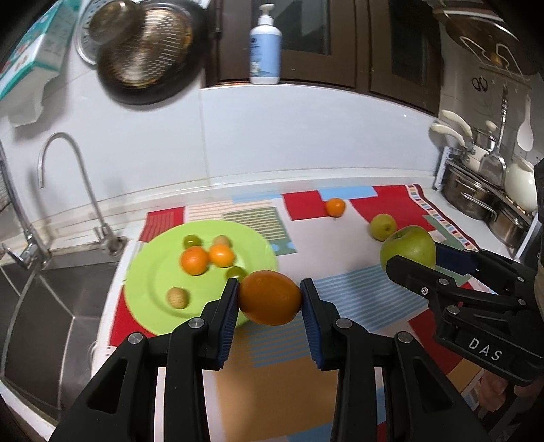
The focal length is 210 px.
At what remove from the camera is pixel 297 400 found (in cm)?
15.4

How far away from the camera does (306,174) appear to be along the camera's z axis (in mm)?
464

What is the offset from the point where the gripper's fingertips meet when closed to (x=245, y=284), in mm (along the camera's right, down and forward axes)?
(-13, -5, -19)

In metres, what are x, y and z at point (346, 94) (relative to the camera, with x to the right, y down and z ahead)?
(0.169, -0.298, 0.364)

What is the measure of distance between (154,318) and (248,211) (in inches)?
10.63

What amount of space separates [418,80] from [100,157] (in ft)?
2.979

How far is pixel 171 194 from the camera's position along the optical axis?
0.405 meters

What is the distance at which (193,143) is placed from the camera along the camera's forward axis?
36.7cm

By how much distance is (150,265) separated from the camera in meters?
0.282

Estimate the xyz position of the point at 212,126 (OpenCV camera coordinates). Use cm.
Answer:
(-11.0, -20.0, 35.6)

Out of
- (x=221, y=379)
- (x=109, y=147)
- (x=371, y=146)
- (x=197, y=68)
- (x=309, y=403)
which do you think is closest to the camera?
(x=309, y=403)

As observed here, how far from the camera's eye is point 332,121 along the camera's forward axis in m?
0.399

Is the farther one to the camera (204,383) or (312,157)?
(312,157)

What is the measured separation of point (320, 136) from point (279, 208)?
18.5 cm

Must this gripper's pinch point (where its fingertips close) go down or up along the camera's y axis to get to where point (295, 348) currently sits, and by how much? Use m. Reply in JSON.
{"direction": "down", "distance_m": 0.094}

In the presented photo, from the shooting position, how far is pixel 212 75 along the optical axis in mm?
344

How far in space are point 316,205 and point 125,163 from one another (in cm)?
41.8

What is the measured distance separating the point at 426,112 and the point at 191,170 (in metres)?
0.756

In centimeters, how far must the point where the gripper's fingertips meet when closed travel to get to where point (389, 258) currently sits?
9.3

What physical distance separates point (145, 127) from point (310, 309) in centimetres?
41.8

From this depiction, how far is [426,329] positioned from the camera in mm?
197

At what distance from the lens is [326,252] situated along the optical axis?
32.8 centimetres

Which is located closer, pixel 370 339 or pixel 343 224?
pixel 370 339

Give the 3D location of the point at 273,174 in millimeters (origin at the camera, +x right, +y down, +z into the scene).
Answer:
(8, -124, 447)

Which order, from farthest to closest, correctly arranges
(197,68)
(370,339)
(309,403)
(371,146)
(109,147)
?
1. (371,146)
2. (109,147)
3. (197,68)
4. (309,403)
5. (370,339)

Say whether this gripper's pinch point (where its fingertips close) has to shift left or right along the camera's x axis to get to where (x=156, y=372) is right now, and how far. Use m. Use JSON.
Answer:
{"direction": "left", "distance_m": 0.047}
